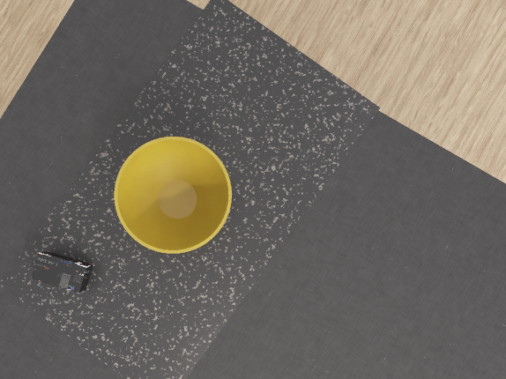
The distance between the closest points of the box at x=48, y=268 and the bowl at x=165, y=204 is 3.7 inches.
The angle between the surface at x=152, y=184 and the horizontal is 47°.
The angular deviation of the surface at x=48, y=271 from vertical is 90°.
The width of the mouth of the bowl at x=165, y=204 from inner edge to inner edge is 6.2 inches.
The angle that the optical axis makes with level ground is 82°.
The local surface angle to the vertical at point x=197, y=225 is 39°.
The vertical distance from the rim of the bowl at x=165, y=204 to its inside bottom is 3.2 inches.
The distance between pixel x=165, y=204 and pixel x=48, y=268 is 7.9 inches.
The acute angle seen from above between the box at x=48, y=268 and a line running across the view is 16°.
